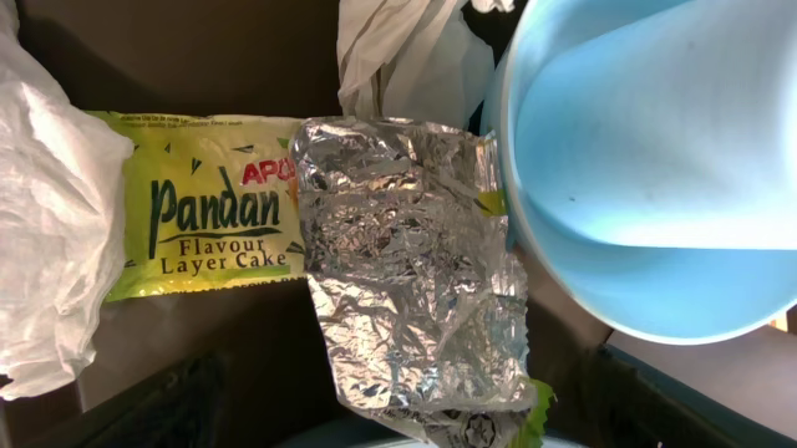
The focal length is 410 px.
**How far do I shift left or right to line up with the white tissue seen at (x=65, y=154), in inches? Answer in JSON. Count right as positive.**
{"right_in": -3.0}

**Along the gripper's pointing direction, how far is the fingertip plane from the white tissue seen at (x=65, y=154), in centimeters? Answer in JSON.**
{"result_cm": 2.0}

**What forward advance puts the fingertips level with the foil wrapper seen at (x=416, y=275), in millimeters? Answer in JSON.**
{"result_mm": 19}

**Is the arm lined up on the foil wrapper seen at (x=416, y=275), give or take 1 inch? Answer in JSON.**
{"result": true}

